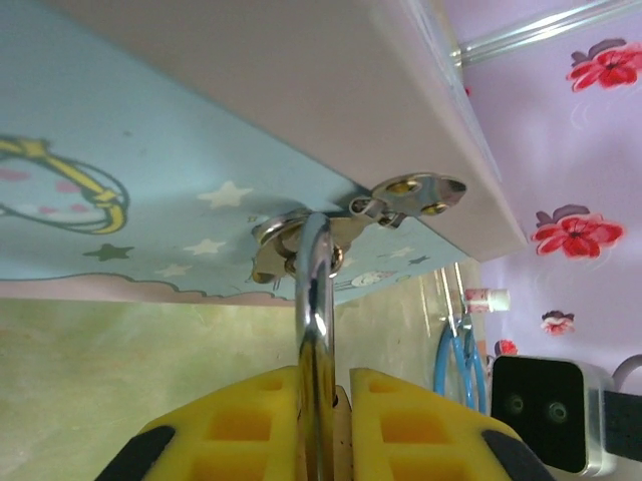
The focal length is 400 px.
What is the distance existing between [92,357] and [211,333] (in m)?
0.042

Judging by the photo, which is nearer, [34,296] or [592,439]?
[34,296]

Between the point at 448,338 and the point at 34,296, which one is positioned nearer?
the point at 34,296

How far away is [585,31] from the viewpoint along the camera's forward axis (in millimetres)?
651

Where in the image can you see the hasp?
(406, 193)

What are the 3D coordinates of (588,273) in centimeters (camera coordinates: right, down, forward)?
(40.2, 4.9, 58.8)

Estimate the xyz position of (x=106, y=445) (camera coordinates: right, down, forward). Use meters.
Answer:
(-0.058, 0.056, 0.106)

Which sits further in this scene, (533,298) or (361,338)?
(533,298)

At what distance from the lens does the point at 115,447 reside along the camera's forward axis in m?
0.108

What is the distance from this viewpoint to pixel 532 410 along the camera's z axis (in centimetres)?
16.4

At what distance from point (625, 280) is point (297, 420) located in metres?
0.665

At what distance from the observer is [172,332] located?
12.8 cm

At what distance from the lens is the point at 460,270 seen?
49.1 centimetres

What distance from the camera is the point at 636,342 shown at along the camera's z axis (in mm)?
544

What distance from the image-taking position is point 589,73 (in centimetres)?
63.6

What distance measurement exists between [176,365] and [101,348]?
0.026 metres

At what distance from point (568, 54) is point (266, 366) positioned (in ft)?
2.482

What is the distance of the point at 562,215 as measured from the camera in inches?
24.40
